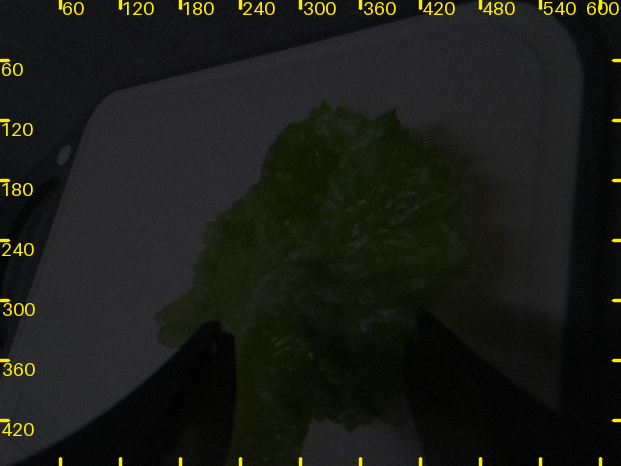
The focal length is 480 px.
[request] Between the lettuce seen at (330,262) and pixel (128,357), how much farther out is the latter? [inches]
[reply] 3.2 inches
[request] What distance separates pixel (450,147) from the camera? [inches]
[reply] 6.2 inches
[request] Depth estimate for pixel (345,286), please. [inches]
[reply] 5.2 inches
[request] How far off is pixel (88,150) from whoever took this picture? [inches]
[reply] 12.3 inches
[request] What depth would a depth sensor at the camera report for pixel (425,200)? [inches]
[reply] 5.1 inches
